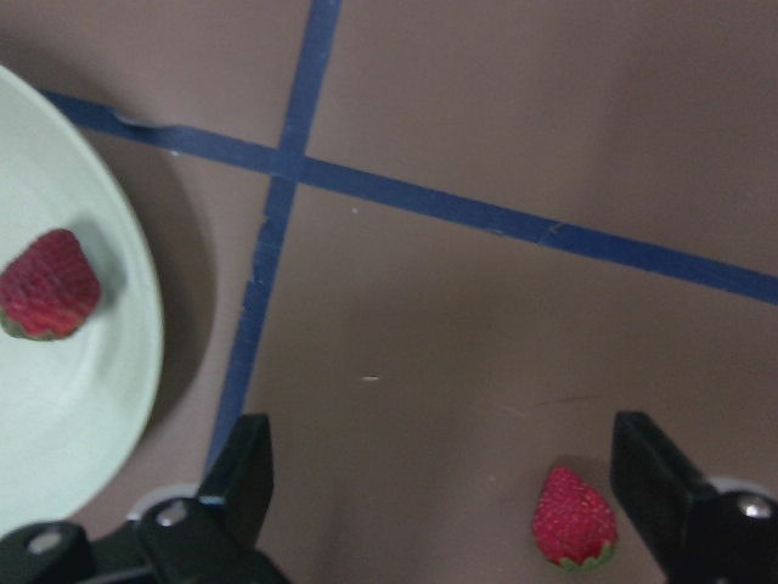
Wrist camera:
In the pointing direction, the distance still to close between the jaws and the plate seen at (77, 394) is 5 cm.
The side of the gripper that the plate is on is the left.
